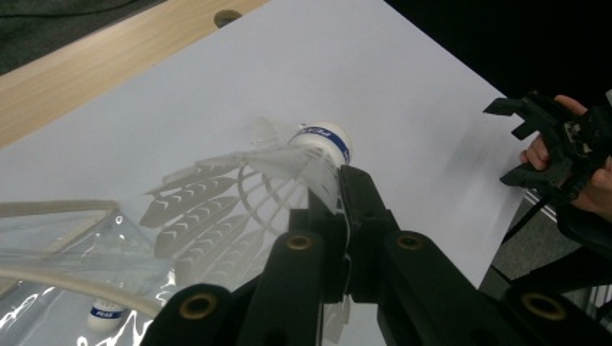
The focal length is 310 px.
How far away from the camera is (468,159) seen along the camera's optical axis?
471mm

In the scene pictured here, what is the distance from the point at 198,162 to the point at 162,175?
0.137 ft

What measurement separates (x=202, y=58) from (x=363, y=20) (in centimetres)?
28.1

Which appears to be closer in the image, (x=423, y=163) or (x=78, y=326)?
(x=78, y=326)

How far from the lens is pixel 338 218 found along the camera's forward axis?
8.7cm

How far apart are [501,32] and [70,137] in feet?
2.46

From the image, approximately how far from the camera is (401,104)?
48.2 centimetres

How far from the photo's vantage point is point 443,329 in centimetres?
4.7

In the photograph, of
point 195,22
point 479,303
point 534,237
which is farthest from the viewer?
point 534,237

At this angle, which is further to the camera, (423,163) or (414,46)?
(414,46)

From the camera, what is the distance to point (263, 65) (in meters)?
0.45

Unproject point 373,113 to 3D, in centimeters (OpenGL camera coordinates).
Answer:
(9.8, 8.9, -46.2)

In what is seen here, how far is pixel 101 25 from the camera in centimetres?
114.6

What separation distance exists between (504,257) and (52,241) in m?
1.44

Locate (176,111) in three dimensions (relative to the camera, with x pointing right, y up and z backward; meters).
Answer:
(-0.161, 0.076, -0.388)

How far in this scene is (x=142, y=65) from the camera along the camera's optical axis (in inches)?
16.64

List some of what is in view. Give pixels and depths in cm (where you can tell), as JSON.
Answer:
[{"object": "bagged shuttlecock", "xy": [108, 316], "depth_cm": 26.8}, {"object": "cork", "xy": [322, 140]}]

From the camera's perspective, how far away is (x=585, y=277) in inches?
21.52
